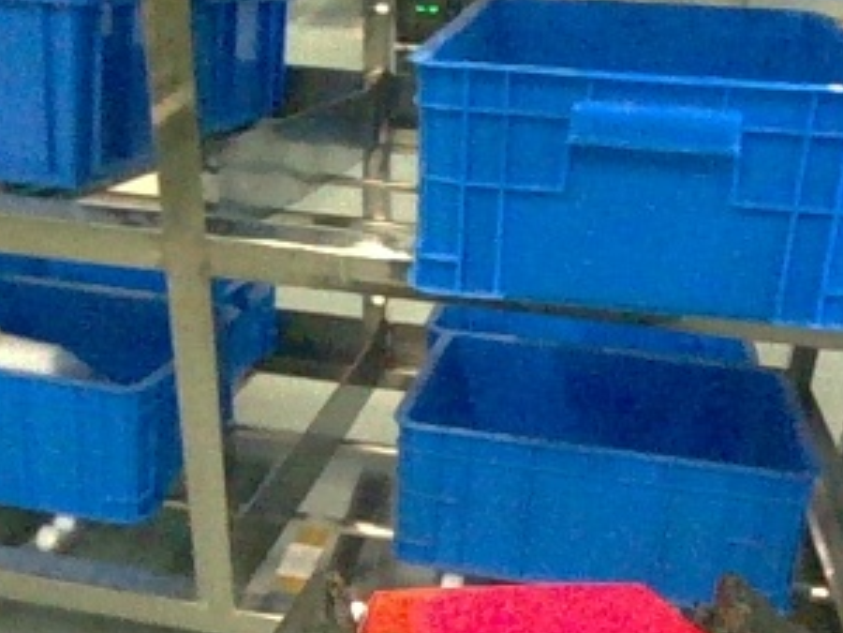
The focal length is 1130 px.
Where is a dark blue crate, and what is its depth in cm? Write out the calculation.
Position in the image: (554, 459)
Endpoints: (401, 444), (808, 496)
Span in pixels = √((808 - 401)² + (496 - 444)²) = 410 px
Physical span ≈ 40.0 cm
Depth = focal length · physical span / span in pixels = 1130 · 40.0 / 410 = 110.2 cm
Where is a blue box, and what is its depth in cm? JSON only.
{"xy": [622, 156], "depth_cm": 73.0}
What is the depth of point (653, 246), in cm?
75.4
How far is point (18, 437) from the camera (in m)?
1.234
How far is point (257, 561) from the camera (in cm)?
123.9
